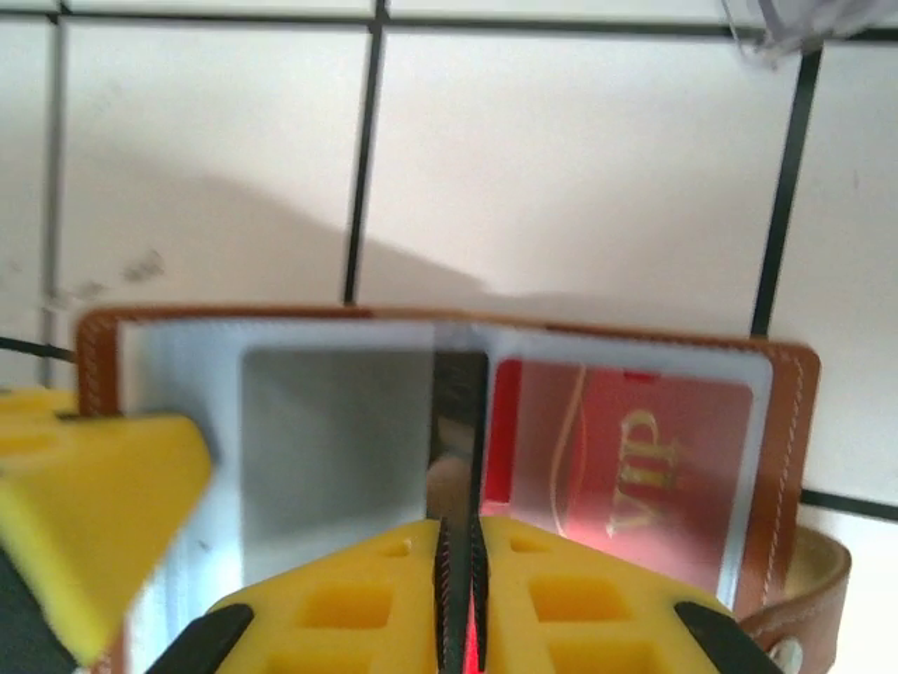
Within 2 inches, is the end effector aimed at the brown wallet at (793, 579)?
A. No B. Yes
A. No
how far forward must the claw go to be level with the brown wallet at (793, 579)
0.7 inches.
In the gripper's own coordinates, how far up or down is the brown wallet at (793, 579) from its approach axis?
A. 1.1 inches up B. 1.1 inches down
B. 1.1 inches down
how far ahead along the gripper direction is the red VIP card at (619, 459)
1.2 inches.
